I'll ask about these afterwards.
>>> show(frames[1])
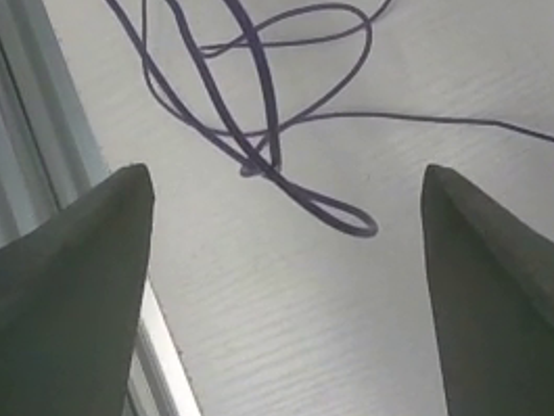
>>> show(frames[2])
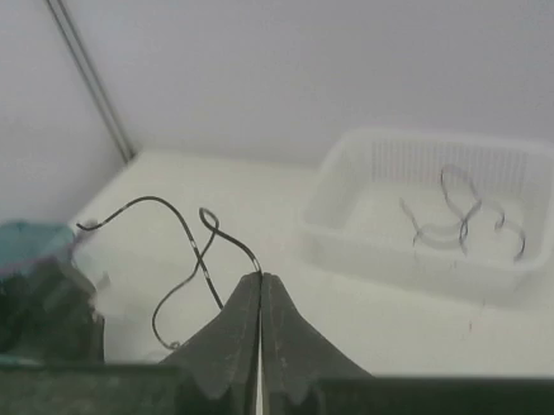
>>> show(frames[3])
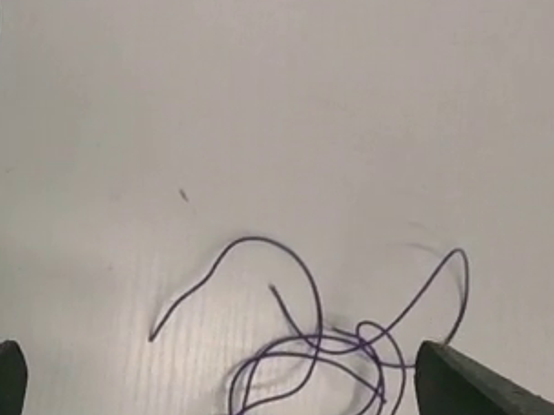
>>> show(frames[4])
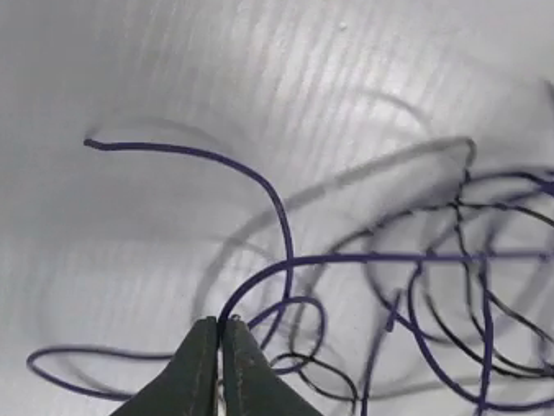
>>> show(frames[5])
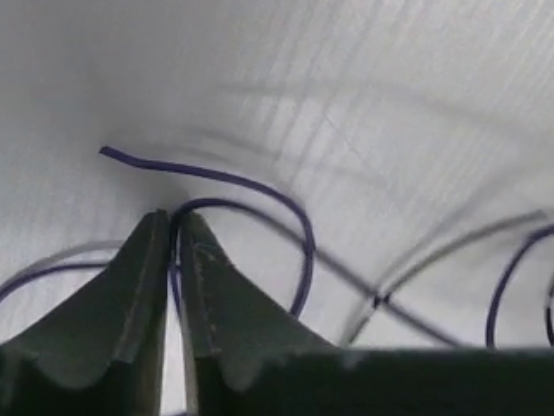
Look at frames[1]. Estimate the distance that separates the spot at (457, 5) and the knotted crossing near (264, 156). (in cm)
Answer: roughly 9.9 cm
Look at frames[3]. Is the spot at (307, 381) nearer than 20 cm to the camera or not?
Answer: nope
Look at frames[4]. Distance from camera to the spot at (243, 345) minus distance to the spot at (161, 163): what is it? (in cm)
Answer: roughly -4.8 cm
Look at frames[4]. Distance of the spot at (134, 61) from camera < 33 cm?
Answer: yep
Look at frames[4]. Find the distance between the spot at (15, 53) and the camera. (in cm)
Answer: roughly 15.5 cm
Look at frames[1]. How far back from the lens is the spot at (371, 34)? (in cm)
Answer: roughly 32.6 cm
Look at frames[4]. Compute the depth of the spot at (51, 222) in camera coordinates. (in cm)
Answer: roughly 16.9 cm
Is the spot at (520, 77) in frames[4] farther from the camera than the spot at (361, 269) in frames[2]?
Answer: nope
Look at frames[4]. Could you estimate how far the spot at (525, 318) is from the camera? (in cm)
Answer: roughly 20.6 cm
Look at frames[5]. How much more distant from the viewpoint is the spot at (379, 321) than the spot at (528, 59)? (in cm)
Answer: roughly 3.3 cm
